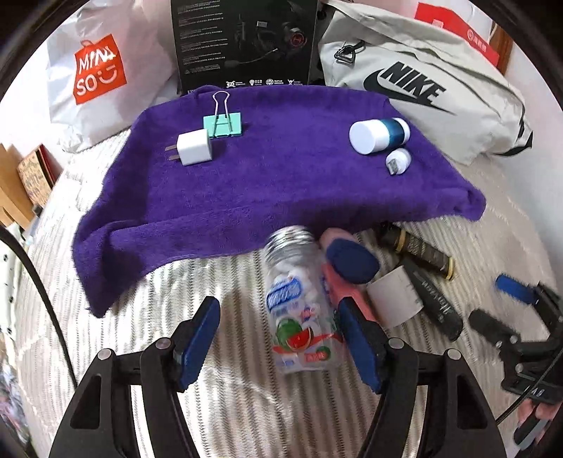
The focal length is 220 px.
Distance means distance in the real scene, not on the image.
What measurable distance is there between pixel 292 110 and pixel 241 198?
16.2 cm

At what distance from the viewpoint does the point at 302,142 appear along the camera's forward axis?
0.680 feet

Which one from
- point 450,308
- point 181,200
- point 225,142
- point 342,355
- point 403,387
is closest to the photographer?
point 403,387

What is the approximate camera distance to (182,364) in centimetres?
6.5

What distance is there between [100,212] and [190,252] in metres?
0.078

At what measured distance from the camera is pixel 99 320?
11.6 centimetres

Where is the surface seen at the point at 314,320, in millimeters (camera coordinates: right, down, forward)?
(16, 34, 94)

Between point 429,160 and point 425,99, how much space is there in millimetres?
117

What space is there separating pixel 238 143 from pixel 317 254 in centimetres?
14.8

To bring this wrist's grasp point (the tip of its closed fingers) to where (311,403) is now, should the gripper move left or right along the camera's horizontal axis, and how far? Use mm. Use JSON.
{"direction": "right", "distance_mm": 20}

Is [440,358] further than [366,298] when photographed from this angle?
No

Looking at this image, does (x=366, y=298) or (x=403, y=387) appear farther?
(x=366, y=298)

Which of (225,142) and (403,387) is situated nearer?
(403,387)

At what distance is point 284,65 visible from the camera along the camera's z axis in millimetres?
253

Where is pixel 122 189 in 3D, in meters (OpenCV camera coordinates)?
(-0.130, -0.047, 0.142)

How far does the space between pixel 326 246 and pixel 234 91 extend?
0.228m

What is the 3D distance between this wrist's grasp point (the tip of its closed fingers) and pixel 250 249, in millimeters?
39

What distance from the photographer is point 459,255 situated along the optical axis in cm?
15.3

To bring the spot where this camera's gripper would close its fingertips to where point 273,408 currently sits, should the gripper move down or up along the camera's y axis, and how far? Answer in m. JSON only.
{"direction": "down", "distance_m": 0.060}

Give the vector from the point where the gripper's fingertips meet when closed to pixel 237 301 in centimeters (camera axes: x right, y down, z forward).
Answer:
(-2.5, 0.1, 0.2)

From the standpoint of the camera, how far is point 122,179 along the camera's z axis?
0.476 feet

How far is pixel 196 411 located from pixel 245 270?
0.100m

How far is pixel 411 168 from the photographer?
0.658ft

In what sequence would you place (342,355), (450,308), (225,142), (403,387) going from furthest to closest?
(225,142) > (450,308) > (342,355) > (403,387)

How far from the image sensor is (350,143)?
212mm

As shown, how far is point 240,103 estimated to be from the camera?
227mm

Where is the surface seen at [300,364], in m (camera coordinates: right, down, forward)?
(0.011, 0.057, 0.091)
